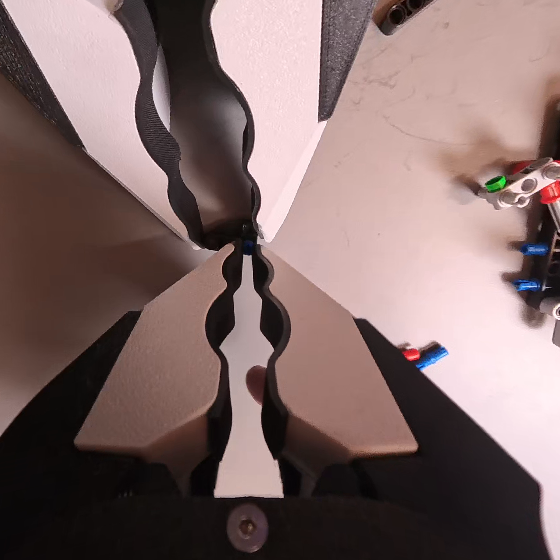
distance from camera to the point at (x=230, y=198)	6 in
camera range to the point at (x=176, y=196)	5 in
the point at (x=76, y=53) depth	3 in
